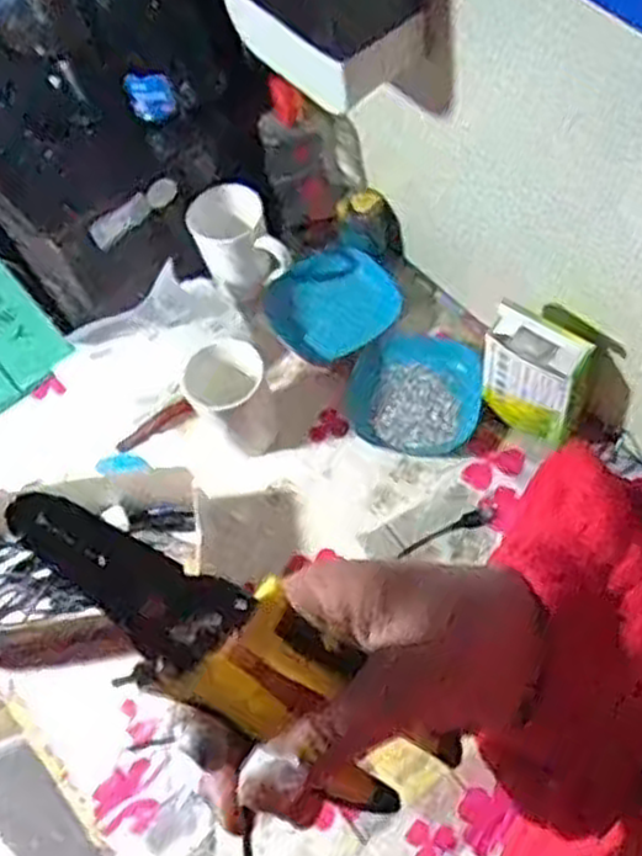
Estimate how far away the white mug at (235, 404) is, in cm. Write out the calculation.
Edges: (245, 340), (246, 455)
Real size ~ 12.0 cm
Apparent size = sqrt((246 - 245)**2 + (455 - 340)**2) = 115 px
Focal length ~ 930 px
Distance = focal length * real size / apparent size = 930 * 12.0 / 115 = 97.0 cm
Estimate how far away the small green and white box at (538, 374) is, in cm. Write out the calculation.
Edges: (556, 324), (512, 429)
Real size ~ 11.5 cm
Apparent size = sqrt((556 - 512)**2 + (429 - 324)**2) = 114 px
Distance = focal length * real size / apparent size = 930 * 11.5 / 114 = 93.8 cm
